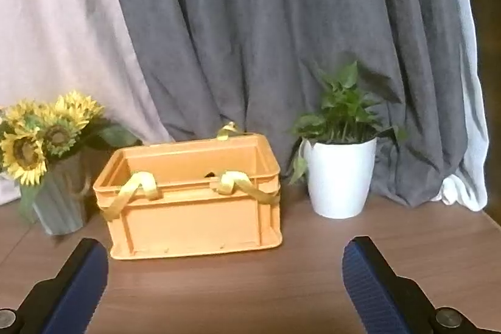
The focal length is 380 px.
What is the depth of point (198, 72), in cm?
73.8
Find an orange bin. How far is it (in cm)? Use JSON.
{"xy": [186, 197], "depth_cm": 56.1}
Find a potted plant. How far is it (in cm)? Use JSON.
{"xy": [338, 136], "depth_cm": 64.4}
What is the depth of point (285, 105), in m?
0.735
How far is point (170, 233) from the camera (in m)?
0.592
